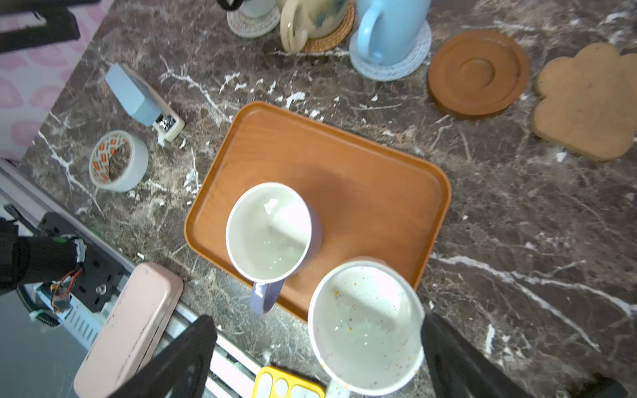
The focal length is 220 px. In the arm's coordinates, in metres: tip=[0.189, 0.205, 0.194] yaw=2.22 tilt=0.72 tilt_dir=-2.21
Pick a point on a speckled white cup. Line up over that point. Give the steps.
Speckled white cup: pixel (365, 327)
Spot straight below the gripper: (349, 278)
Gap right in the image ≈ 0.018 m
Gap up in the image ≈ -0.048 m
Image right, in the arm's axes = (cos(yaw), sin(yaw)) = (cos(2.22), sin(2.22)) = (-0.605, 0.797)
Image up, in the arm's axes = (-sin(yaw), cos(yaw)) = (-0.797, -0.605)
Move = gap right × image right + gap up × image up = 0.018 × (-0.605, 0.797) + (-0.048) × (-0.797, -0.605) = (0.027, 0.043) m
Goal = tip + move = (0.189, 0.205) + (0.027, 0.043) = (0.216, 0.248) m
Length of the move = √(0.027² + 0.043²) = 0.051 m
Lined up to begin with (within 0.02 m)? 0.051 ≥ 0.02, so no
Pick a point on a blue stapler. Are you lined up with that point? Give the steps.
Blue stapler: pixel (138, 97)
Spot straight below the gripper: (349, 278)
Gap right in the image ≈ -0.280 m
Gap up in the image ≈ 0.228 m
Image right, in the arm's axes = (cos(yaw), sin(yaw)) = (cos(2.22), sin(2.22)) = (-0.605, 0.797)
Image up, in the arm's axes = (-sin(yaw), cos(yaw)) = (-0.797, -0.605)
Move = gap right × image right + gap up × image up = -0.280 × (-0.605, 0.797) + 0.228 × (-0.797, -0.605) = (-0.012, -0.361) m
Goal = tip + move = (0.189, 0.205) + (-0.012, -0.361) = (0.177, -0.156) m
Length of the move = √((-0.012)² + (-0.361)²) = 0.361 m
Lined up (within 0.02 m)? 0.361 ≥ 0.02, so no
